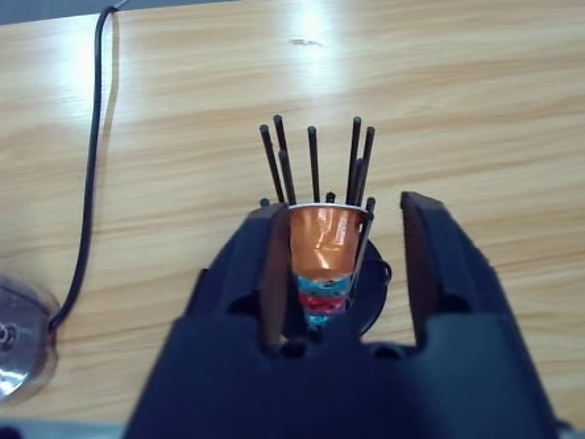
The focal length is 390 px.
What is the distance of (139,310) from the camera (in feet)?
1.12

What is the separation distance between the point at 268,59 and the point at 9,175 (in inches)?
10.95

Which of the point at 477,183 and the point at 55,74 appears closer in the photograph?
the point at 477,183

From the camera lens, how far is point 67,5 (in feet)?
5.15

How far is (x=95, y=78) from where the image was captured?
43.3cm

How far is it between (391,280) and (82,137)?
0.33 meters

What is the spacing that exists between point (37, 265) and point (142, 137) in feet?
0.48

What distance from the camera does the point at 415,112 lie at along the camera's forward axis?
0.41 meters

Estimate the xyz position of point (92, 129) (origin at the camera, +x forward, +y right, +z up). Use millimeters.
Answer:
(410, -194, 88)

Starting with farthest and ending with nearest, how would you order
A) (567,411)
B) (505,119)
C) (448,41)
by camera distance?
(448,41) → (505,119) → (567,411)

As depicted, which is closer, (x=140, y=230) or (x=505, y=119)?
(x=140, y=230)

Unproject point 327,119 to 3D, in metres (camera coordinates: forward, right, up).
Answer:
(0.409, 0.037, 0.105)

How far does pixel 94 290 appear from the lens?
352mm

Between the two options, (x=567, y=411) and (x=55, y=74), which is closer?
(x=567, y=411)

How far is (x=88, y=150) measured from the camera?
407mm

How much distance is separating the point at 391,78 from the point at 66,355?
0.40 metres

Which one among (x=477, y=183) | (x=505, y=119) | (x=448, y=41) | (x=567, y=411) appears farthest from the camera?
(x=448, y=41)

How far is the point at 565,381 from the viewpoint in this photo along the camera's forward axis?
0.29 metres

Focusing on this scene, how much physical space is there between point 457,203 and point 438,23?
0.792 ft

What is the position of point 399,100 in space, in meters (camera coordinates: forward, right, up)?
(0.414, 0.116, 0.128)

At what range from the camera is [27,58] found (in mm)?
460

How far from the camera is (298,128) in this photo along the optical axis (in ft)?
1.33

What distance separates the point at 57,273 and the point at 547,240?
439mm
